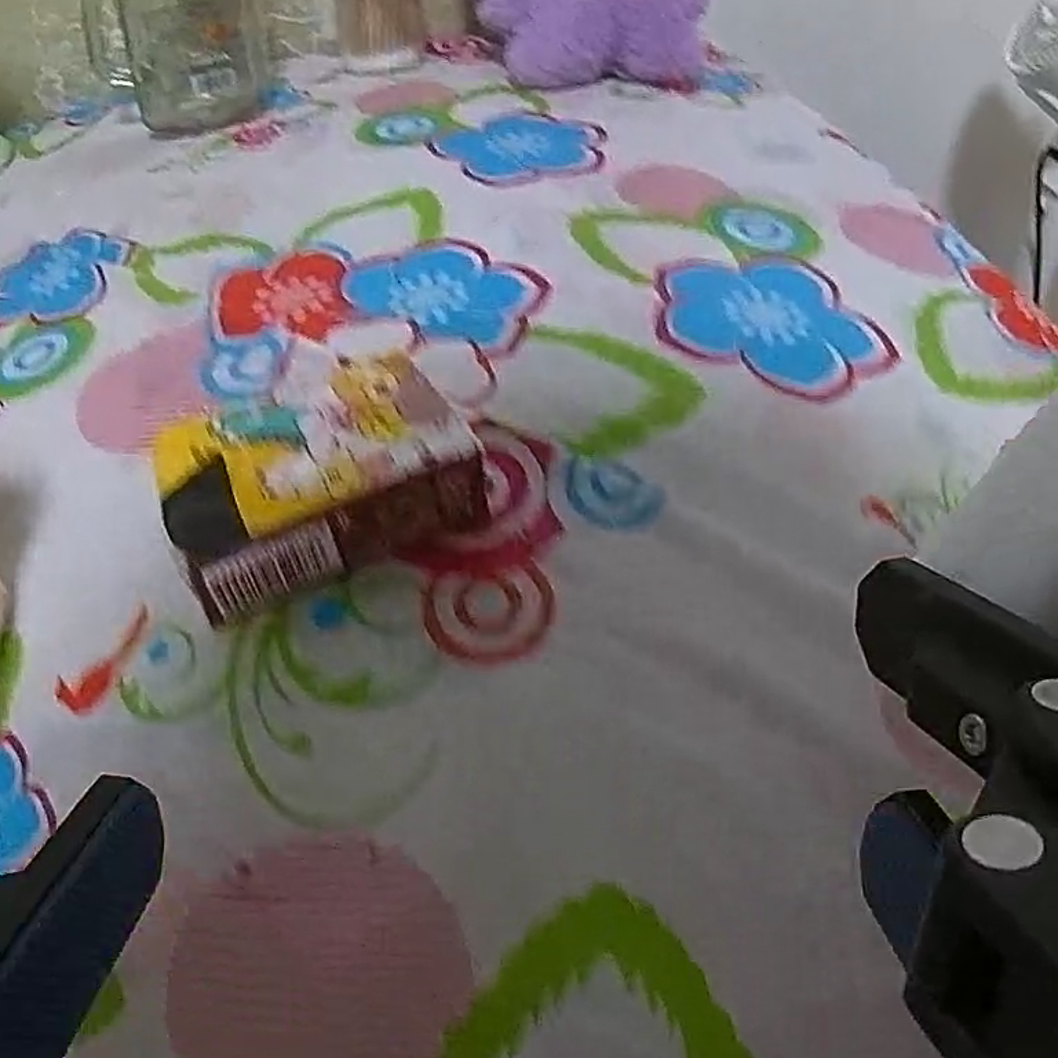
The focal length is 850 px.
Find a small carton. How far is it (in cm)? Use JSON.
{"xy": [287, 491], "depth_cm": 18.5}
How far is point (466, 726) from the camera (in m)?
0.171
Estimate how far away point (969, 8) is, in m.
0.546
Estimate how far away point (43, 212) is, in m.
0.366
